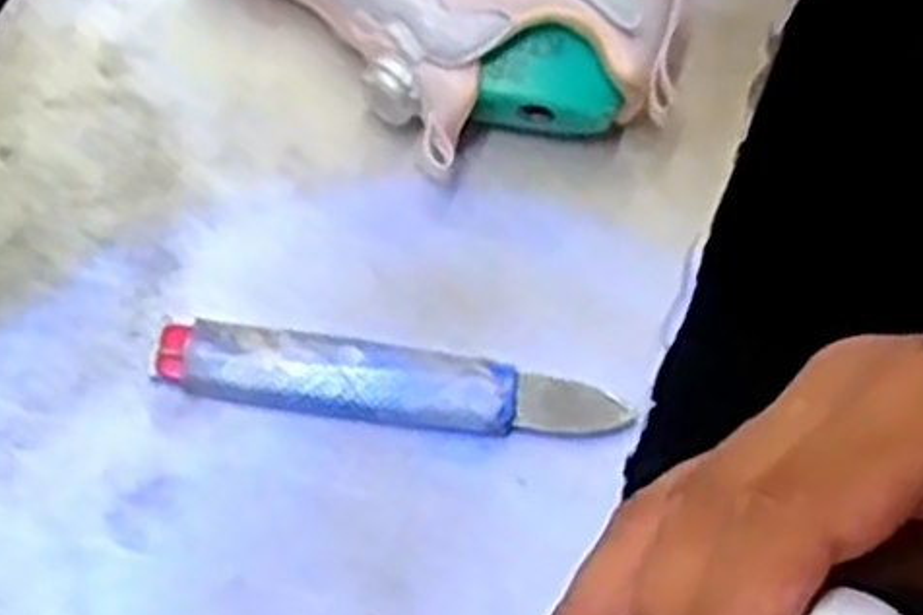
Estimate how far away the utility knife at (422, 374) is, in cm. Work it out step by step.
Opposite edges: (154, 349), (636, 419)
True size parallel to the image plane: about 16.9 cm
Size in pixels = sqrt((636 - 154)^2 + (419 - 349)^2) = 487 px
Focal length: about 1390 px
Depth = focal length * true size / size in pixels = 1390 * 16.9 / 487 = 48.2 cm
